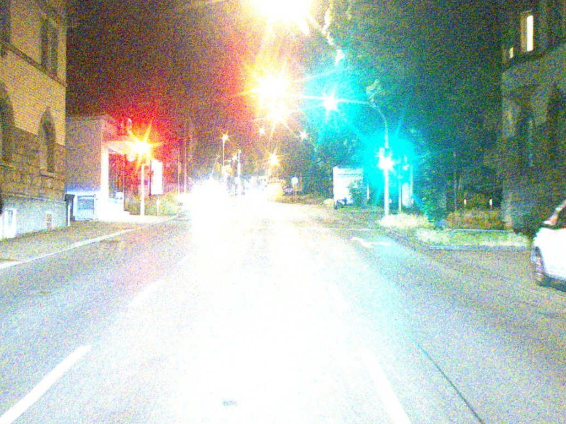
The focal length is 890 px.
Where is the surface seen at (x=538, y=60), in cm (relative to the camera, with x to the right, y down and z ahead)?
(758, -431, 2675)

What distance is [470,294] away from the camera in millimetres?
13617

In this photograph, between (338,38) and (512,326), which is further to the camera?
(338,38)

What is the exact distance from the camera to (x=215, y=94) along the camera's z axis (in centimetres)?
4990

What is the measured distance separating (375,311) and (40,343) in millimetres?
4430

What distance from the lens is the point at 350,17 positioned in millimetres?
27270

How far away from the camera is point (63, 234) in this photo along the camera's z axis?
88.8 feet

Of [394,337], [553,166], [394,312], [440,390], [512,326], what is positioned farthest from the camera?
[553,166]

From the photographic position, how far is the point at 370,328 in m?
9.99

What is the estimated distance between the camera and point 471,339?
9.49 m

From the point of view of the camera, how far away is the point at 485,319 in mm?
10998

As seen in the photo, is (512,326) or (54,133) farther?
(54,133)

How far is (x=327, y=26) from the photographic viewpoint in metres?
28.3

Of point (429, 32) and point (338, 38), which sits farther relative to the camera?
point (338, 38)

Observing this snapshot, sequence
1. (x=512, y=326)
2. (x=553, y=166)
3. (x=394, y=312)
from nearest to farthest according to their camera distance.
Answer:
(x=512, y=326) < (x=394, y=312) < (x=553, y=166)

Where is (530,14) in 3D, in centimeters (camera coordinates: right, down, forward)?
(748, -571, 2716)

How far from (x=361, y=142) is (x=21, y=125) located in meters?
34.6

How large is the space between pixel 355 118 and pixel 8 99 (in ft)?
116

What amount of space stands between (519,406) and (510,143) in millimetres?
24649

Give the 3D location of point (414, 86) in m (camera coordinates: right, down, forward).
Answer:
(4.19, -3.84, 28.54)

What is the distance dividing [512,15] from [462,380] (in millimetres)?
22463

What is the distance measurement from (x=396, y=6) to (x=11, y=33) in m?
11.2

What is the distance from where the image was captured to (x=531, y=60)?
88.6ft
